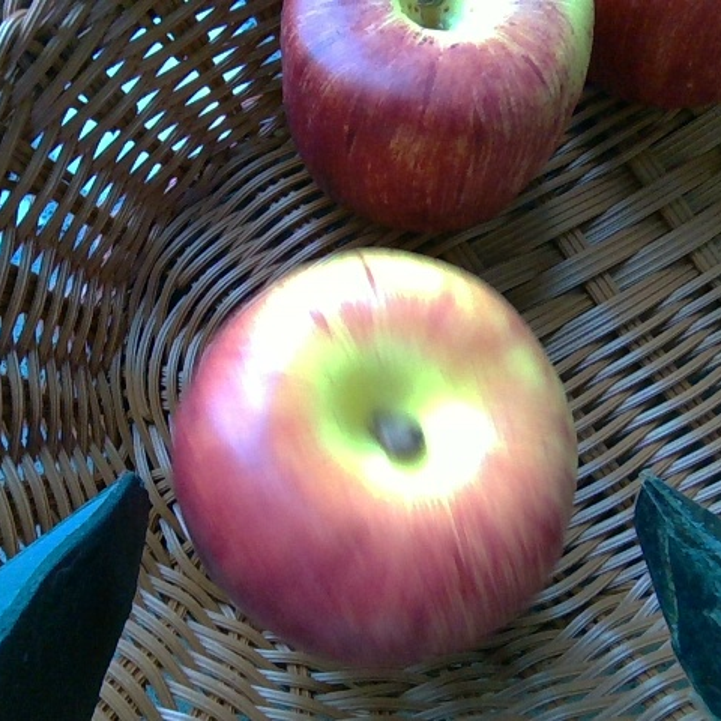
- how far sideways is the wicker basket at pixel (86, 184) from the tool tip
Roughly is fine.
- Left by 7 centimetres
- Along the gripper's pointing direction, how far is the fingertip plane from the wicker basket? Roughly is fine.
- ~8 centimetres
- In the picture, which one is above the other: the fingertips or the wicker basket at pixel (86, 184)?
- The wicker basket at pixel (86, 184)
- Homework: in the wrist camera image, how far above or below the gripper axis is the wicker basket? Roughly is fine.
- Up by 3 centimetres
